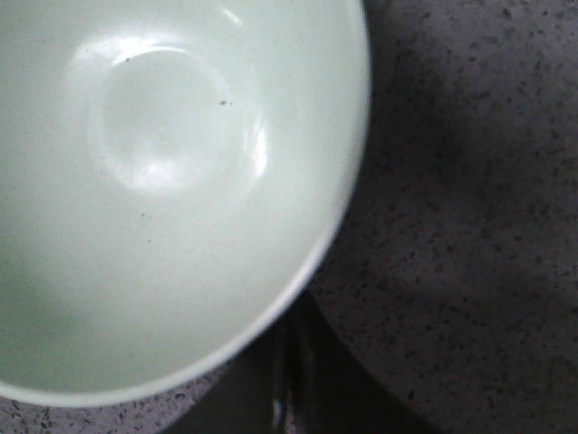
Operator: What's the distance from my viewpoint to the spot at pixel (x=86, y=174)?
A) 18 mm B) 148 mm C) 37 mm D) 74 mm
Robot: B) 148 mm
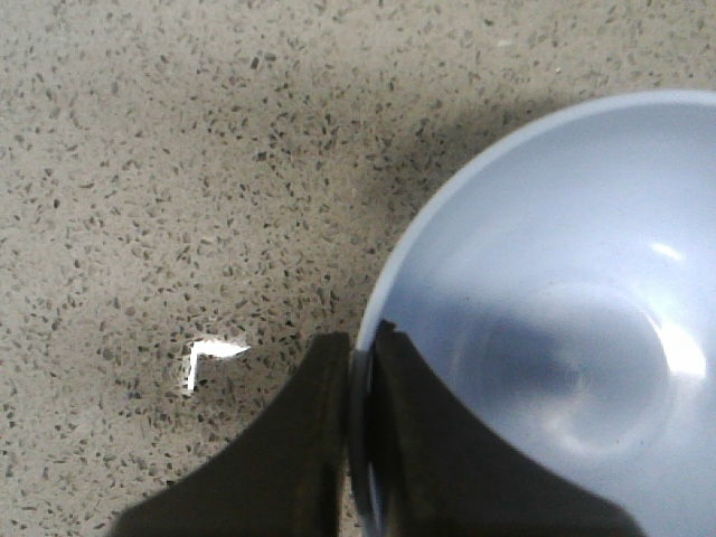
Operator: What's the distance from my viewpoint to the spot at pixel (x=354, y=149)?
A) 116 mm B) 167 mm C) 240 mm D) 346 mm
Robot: B) 167 mm
